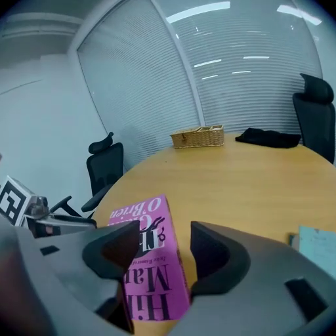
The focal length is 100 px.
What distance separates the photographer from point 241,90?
0.458 m

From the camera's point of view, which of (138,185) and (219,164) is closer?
(219,164)

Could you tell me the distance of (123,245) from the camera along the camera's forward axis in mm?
58

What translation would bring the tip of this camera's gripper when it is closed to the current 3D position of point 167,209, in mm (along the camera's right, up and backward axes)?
(5, -32, -98)

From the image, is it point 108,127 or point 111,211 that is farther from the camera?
point 108,127

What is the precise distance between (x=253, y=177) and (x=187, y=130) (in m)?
0.572

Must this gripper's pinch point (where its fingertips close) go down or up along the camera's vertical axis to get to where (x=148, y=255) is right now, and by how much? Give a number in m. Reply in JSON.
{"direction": "down", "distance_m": 0.081}

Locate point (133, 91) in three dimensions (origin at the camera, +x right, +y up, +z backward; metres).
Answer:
(-0.290, 0.651, -0.704)

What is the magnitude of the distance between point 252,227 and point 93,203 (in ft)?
1.758

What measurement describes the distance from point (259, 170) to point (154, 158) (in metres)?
0.507

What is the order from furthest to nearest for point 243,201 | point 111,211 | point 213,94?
point 213,94 > point 111,211 > point 243,201

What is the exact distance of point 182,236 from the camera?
166 millimetres

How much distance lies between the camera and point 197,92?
0.567 m

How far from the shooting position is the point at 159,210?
0.669ft

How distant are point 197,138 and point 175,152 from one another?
0.143 metres

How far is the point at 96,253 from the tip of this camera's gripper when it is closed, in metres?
0.077

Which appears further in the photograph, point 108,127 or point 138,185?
point 108,127

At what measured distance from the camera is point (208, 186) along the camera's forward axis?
26.2 centimetres

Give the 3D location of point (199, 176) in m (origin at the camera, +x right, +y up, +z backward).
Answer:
(0.104, -0.027, -0.315)

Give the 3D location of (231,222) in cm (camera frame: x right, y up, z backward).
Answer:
(12.3, -10.4, -15.6)

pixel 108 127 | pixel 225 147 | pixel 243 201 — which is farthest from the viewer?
pixel 108 127

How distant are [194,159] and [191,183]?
16.1 centimetres

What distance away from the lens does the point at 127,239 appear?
0.209ft

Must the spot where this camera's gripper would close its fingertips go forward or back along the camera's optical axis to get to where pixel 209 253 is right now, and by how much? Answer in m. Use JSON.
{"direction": "back", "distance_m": 0.047}

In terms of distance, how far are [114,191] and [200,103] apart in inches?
29.05

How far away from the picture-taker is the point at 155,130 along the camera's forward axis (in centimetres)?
84.5

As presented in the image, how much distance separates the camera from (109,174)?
0.830 metres
